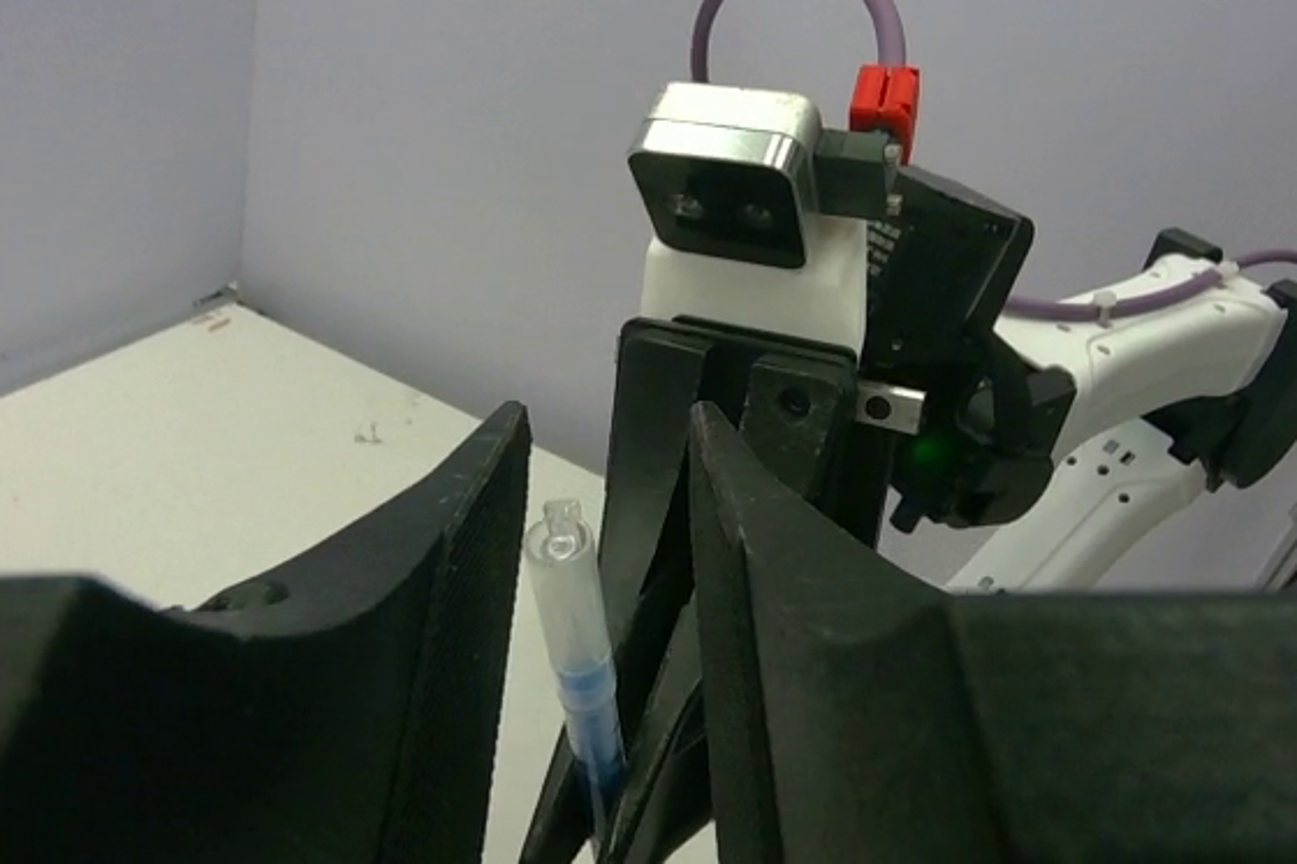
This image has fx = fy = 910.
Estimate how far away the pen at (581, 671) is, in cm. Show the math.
Physical size ~ 1.1 cm
Opposite edges: (555, 676), (615, 666)
Size in pixels = sqrt((615 - 555)**2 + (676 - 666)**2) = 61 px
Depth = focal length * physical size / size in pixels = 910 * 1.1 / 61 = 16.4 cm
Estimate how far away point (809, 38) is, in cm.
71.6
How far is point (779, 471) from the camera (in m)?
0.202
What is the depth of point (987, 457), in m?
0.319
